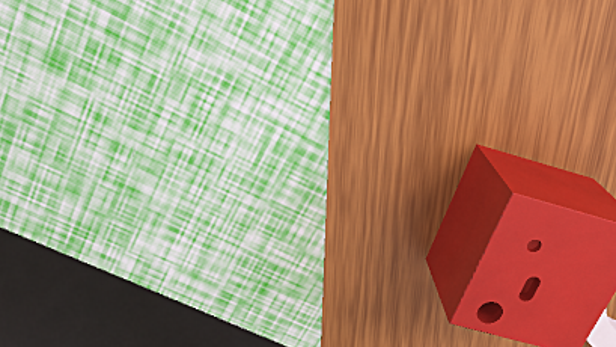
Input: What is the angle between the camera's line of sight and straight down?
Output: 22 degrees
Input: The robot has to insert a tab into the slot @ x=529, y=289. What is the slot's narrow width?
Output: 8 mm
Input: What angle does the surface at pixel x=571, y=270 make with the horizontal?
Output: 0 degrees
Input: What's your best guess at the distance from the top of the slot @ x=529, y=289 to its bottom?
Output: 8 mm
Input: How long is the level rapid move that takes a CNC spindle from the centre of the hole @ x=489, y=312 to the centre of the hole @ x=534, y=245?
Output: 47 mm
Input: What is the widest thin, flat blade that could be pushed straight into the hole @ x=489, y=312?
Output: 15 mm
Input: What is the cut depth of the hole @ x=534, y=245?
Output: 4 mm
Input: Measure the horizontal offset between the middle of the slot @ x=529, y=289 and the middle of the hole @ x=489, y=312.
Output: 26 mm
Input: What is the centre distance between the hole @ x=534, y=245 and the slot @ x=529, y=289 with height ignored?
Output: 27 mm
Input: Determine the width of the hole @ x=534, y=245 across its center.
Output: 8 mm
